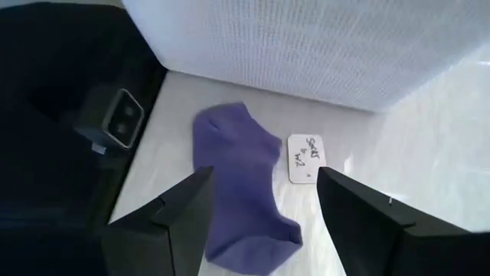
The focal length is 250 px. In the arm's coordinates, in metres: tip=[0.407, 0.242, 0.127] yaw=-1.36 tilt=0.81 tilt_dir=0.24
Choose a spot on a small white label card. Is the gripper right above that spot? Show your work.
Small white label card: at (305, 158)
Where the gripper would land: (260, 216)
Offset right in the image ≈ 0.046 m
Offset up in the image ≈ 0.058 m
Image right, in the arm's axes = (cos(yaw), sin(yaw)) = (cos(-1.36), sin(-1.36)) = (0.209, -0.978)
Image up, in the arm's axes = (-sin(yaw), cos(yaw)) = (0.978, 0.209)
Move = offset right × image right + offset up × image up = 0.046 × (0.209, -0.978) + 0.058 × (0.978, 0.209) = (0.066, -0.033) m
New position = tip + move = (0.407, 0.242) + (0.066, -0.033) = (0.473, 0.209) m
Distance to move = √(0.066² + (-0.033)²) = 0.074 m
Lined up (within 0.02 m)? 0.074 ≥ 0.02, so no
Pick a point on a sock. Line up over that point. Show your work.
Sock: at (241, 192)
Where the gripper would land: (260, 216)
Offset right in the image ≈ -0.016 m
Offset up in the image ≈ 0.020 m
Image right, in the arm's axes = (cos(yaw), sin(yaw)) = (cos(-1.36), sin(-1.36)) = (0.209, -0.978)
Image up, in the arm's axes = (-sin(yaw), cos(yaw)) = (0.978, 0.209)
Move = offset right × image right + offset up × image up = -0.016 × (0.209, -0.978) + 0.020 × (0.978, 0.209) = (0.016, 0.020) m
New position = tip + move = (0.407, 0.242) + (0.016, 0.020) = (0.423, 0.262) m
Distance to move = √(0.016² + 0.020²) = 0.026 m
Lined up to begin with (within 0.02 m)? 0.026 ≥ 0.02, so no
